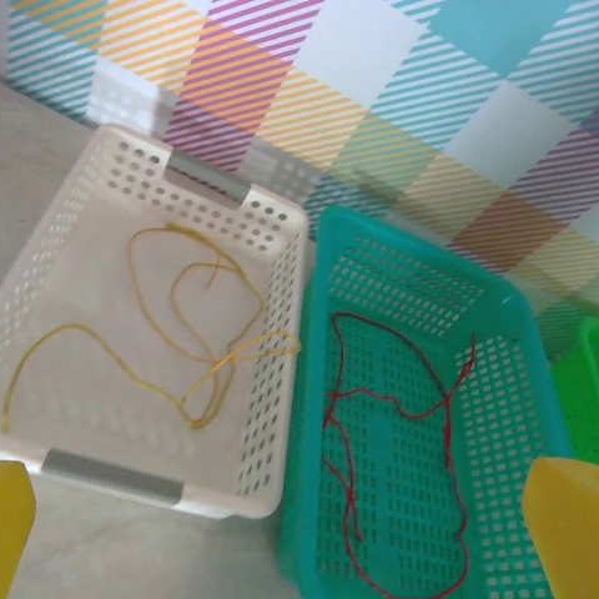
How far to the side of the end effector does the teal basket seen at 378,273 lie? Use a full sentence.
To line the gripper up with the teal basket seen at 378,273, it needs to move 11.2 cm to the right.

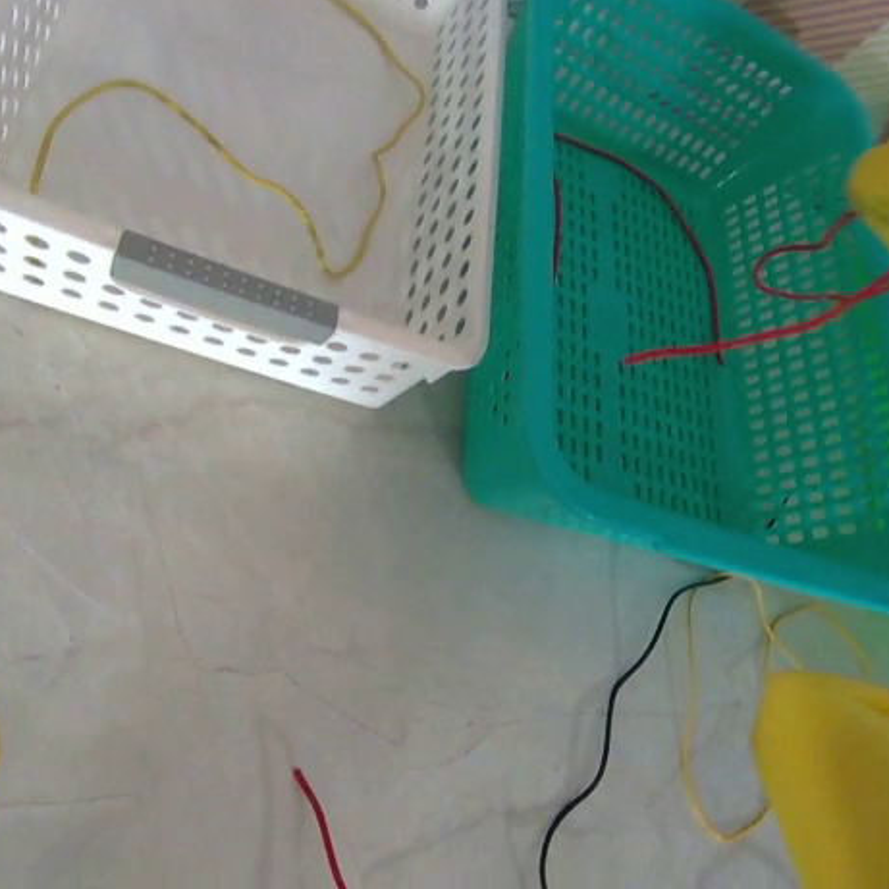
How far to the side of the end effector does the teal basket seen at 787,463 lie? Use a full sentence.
To line the gripper up with the teal basket seen at 787,463, it needs to move 24.4 cm to the right.

